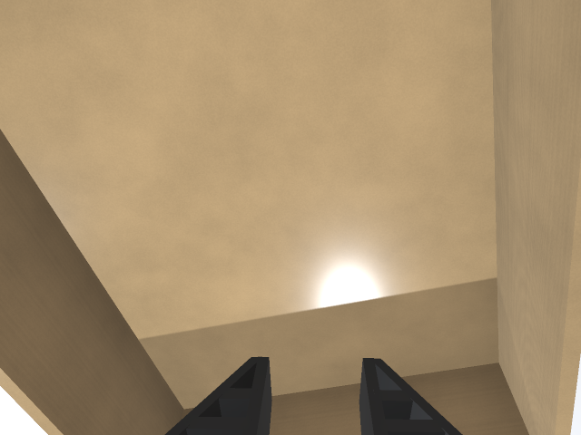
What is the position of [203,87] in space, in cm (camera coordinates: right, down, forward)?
(-4.0, -6.1, 21.2)

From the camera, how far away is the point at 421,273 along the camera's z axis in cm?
26.8

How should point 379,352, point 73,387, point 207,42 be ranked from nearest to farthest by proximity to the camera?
1. point 207,42
2. point 73,387
3. point 379,352

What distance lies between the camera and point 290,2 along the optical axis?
19.0 cm

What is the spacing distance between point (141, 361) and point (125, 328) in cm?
2.7

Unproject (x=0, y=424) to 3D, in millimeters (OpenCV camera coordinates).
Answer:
(-233, 167, 375)

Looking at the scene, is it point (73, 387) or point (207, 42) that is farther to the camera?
point (73, 387)

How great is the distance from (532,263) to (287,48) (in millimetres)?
146

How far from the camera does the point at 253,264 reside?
0.27 metres

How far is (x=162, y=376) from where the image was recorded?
12.97 inches

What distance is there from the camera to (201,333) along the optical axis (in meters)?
0.30

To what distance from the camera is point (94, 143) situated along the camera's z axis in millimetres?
231

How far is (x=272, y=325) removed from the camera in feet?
0.97

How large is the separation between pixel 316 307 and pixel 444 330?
0.286 ft

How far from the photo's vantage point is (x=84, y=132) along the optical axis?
8.96 inches

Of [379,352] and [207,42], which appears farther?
[379,352]

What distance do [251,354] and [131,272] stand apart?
100 mm

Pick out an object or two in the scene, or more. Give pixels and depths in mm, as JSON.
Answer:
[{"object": "bin", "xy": [269, 202], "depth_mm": 245}]
